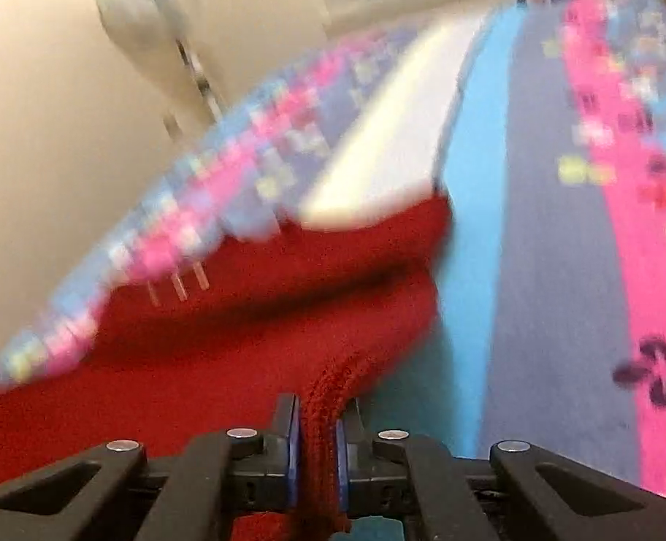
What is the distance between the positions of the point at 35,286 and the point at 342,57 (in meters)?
1.25

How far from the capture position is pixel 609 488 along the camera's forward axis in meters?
0.07

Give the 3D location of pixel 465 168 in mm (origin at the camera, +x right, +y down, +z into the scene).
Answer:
(182, -140, 727)

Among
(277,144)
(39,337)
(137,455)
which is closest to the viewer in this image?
(137,455)

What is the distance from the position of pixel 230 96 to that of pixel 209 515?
2.51 metres

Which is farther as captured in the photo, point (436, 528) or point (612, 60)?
point (612, 60)

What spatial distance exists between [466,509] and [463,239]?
1.769 feet

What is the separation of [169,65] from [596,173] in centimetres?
211.4

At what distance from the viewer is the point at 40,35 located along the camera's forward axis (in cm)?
170.5

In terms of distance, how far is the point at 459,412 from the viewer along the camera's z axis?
0.40 m

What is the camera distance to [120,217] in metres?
2.03

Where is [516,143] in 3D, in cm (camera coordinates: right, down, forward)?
(26.2, -18.1, 73.7)

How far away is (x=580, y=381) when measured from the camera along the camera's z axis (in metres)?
0.38

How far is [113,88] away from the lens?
80.64 inches

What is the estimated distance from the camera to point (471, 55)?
1176 mm

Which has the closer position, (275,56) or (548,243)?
(548,243)

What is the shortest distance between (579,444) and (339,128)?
0.83 meters

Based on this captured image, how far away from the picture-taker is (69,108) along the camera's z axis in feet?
6.02

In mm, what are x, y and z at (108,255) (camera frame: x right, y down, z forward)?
(-417, -29, 959)

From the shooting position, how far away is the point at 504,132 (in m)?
0.78

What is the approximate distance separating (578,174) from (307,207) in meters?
0.39

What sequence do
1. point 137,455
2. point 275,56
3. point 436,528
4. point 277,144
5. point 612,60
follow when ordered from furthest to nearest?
1. point 275,56
2. point 277,144
3. point 612,60
4. point 137,455
5. point 436,528

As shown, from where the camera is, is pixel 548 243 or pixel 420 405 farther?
pixel 548 243
